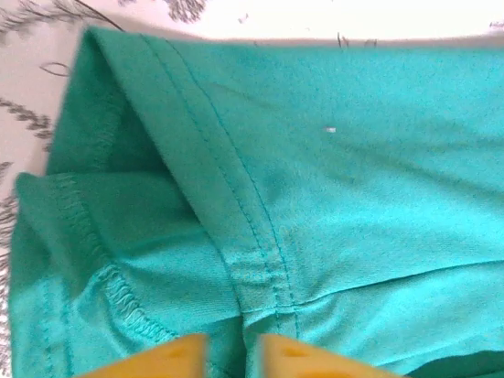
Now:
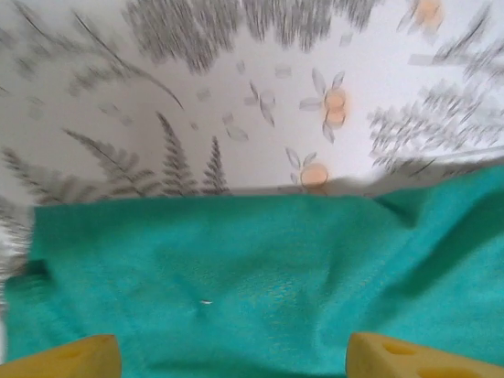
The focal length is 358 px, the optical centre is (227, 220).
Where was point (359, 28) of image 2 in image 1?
out of view
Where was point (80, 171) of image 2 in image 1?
[15, 156]
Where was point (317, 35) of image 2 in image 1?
out of view
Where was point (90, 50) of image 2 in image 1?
out of view
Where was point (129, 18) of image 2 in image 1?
out of view
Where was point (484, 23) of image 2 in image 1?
out of view
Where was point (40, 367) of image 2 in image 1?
on the gripper
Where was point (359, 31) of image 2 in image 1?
out of view
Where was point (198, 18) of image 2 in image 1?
out of view
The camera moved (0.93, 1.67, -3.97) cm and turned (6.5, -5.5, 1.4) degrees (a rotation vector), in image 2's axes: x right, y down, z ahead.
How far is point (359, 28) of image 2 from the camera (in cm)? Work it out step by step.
In image 1: out of view, so can't triangulate
Depth by eye ≈ 16.4 cm
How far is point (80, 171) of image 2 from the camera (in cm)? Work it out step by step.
In image 1: (15, 156)
Lens distortion: small
Without the rotation = (15, 156) rotated by (-6.5, 5.5, -1.4) degrees = (60, 204)
Disparity in y = 204 - 171 = 33 px
Pixels from centre = 204 - 220 = -16 px
Depth = (focal length * move down - pixels from centre * move ahead) / disparity = (358 * 1.67 - (-16) * (-3.97)) / 33 = (597.86 - 63.52) / 33 = 534.34 / 33 = 16.2 cm
